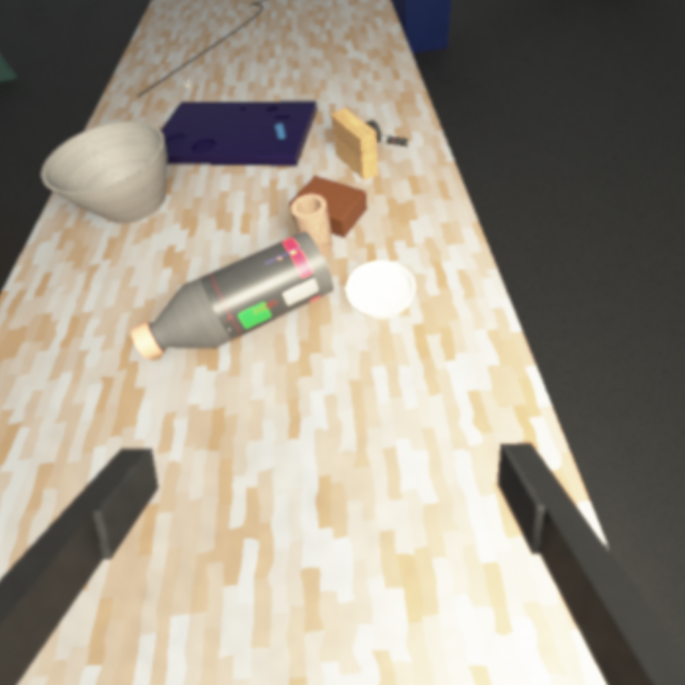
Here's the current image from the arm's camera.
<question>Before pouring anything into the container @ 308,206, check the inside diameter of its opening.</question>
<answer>25 mm.</answer>
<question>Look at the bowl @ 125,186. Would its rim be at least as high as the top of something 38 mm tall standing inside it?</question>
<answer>Yep.</answer>
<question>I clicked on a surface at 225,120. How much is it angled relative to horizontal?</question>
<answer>0°.</answer>
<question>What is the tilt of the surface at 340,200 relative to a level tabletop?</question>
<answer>1°.</answer>
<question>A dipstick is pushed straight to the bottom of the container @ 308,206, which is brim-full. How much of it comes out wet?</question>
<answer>55 mm.</answer>
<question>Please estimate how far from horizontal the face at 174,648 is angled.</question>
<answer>0°.</answer>
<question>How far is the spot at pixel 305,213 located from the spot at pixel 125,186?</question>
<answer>197 mm.</answer>
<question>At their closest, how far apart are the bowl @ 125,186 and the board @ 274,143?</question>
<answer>28 mm.</answer>
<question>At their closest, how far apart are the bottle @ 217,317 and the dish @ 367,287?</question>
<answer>14 mm.</answer>
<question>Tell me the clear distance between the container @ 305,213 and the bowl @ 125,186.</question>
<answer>175 mm.</answer>
